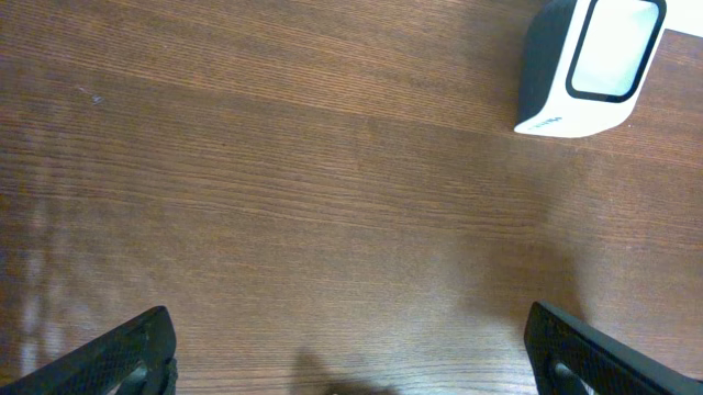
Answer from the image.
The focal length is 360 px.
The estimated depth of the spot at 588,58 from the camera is 29.1 cm.
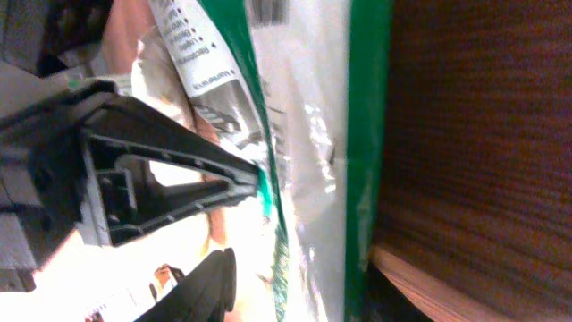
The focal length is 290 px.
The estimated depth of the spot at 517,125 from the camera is 6.2 cm.
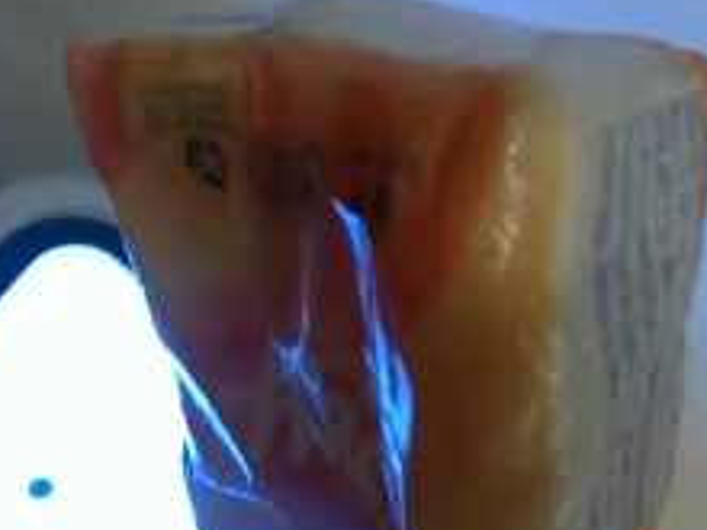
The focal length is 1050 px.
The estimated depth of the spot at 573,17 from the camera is 17.7 cm.
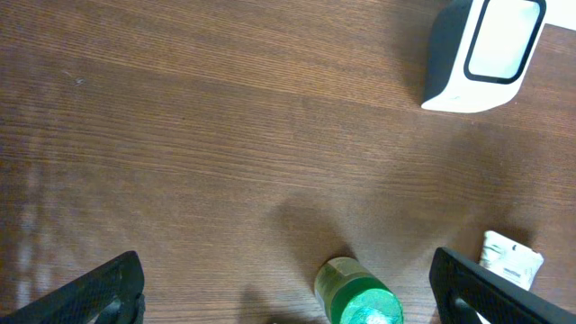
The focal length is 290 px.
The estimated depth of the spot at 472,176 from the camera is 38.5 cm.
